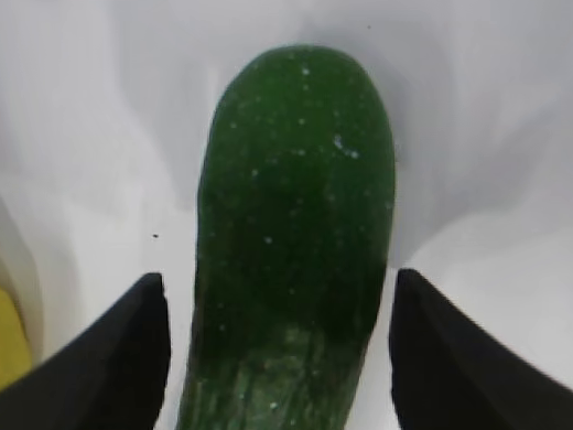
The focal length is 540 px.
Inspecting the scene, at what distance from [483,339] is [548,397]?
0.017 m

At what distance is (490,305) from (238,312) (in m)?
0.070

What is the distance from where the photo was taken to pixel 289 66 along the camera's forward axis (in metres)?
0.102

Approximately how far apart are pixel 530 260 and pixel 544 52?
0.050m

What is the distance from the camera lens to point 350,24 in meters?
0.129

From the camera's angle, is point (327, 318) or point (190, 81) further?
point (190, 81)

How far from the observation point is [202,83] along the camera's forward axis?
14.2cm

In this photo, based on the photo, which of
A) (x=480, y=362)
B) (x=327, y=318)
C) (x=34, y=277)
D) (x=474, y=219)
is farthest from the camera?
(x=34, y=277)

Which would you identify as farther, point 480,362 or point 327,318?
point 327,318

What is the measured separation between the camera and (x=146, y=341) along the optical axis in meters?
0.099

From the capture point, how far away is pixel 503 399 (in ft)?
0.241

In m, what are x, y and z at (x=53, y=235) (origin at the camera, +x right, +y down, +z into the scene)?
(-0.072, 0.006, 0.168)

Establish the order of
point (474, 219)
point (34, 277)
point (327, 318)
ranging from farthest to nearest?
point (34, 277)
point (474, 219)
point (327, 318)

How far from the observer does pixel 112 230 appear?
0.533 ft

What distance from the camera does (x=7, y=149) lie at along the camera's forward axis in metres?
0.163

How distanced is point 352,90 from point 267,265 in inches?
1.46

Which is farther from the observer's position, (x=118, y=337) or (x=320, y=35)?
(x=320, y=35)

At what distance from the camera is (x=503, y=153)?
0.129m

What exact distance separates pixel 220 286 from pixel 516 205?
2.92 inches

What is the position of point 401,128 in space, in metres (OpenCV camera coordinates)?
(0.028, -0.021, 0.133)

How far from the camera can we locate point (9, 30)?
0.496 feet

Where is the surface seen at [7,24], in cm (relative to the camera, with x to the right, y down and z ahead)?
(-7.9, -5.4, 15.1)

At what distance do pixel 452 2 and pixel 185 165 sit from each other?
0.260 feet
